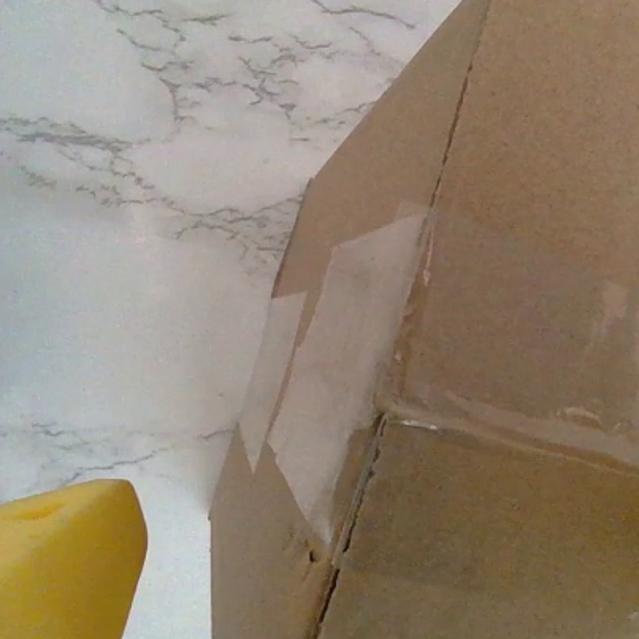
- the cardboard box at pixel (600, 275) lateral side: right
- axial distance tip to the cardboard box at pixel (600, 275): 10 mm
